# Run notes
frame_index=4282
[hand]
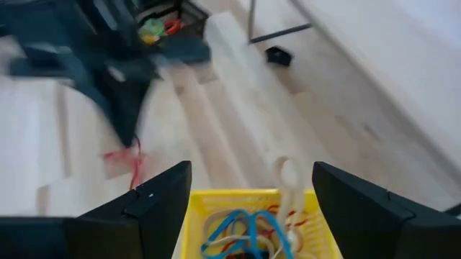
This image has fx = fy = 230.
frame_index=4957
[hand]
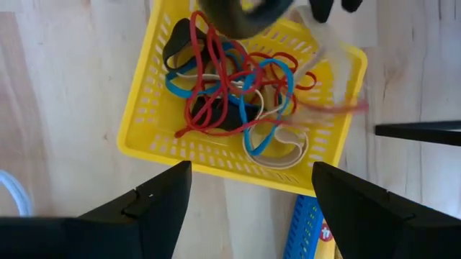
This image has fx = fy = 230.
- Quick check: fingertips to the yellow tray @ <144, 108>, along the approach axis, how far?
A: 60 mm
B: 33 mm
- A
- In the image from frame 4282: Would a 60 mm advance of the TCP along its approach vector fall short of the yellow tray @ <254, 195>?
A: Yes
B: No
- A
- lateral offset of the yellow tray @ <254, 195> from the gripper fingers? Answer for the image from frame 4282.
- 15 mm right
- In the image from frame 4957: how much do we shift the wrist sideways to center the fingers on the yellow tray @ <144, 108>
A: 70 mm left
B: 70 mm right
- A
